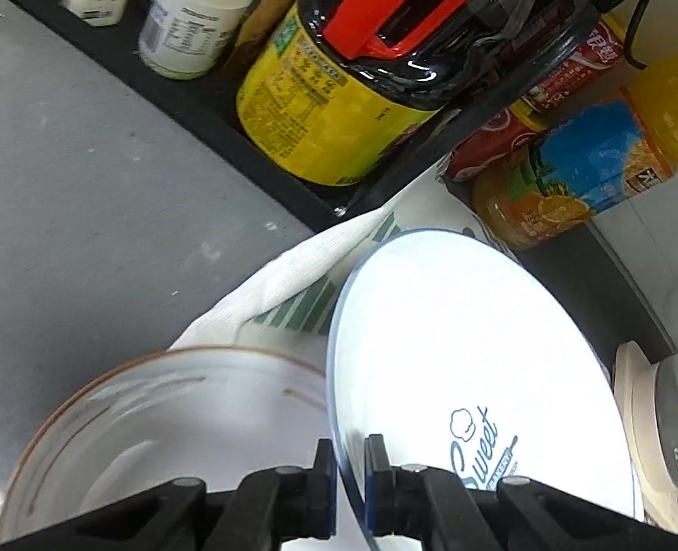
What's the camera depth reading for the brown-rimmed bowl located at [155, 420]? Round it. Say it as you would aloud. seven inches
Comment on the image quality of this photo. The photo is somewhat soft and grainy, but the main objects are still easy to make out.
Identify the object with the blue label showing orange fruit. A bottle of orange drink
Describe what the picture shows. A black two-fingered gripper is at the edge of a white plate beside a brown-rimmed dish on a grey surface, with a cloth, bottles and other containers behind them.
